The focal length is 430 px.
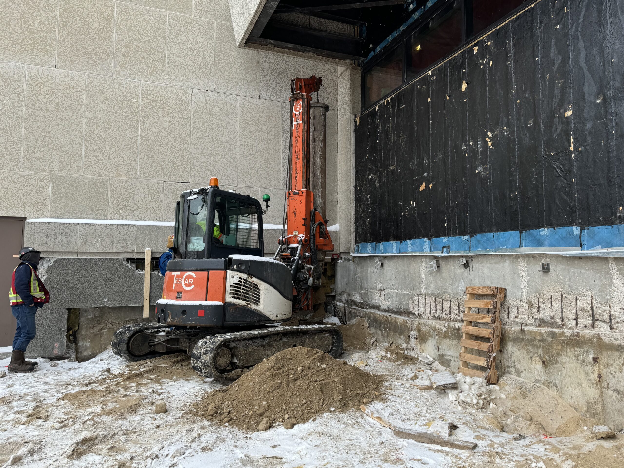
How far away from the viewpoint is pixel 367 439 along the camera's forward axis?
370 cm

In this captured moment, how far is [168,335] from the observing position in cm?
634

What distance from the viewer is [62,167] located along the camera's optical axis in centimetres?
748

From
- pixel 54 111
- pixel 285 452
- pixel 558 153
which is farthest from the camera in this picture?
pixel 54 111

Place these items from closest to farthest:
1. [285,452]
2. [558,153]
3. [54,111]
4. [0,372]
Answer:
[285,452] → [558,153] → [0,372] → [54,111]

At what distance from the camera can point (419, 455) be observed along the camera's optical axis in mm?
3398

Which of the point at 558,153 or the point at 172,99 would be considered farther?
the point at 172,99

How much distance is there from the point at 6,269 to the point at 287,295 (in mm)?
4781

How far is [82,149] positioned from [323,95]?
4.95 m

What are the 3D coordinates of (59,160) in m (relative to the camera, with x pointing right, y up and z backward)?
(-4.38, 1.28, -7.46)

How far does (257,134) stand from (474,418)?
21.9 ft

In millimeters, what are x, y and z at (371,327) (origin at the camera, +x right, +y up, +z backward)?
(1061, -1661, -7625)

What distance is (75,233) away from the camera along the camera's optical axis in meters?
7.44

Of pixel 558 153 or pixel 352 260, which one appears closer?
pixel 558 153

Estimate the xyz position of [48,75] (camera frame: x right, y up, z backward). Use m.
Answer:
(-4.56, 2.74, -7.44)

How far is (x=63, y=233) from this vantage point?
24.2ft

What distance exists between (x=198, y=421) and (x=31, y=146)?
589cm

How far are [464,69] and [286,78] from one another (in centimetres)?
436

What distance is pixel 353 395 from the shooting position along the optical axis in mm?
4633

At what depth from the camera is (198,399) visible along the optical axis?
4.76m

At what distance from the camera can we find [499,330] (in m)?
4.97

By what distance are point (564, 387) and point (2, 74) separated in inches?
362

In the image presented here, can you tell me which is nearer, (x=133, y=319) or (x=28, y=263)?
(x=28, y=263)
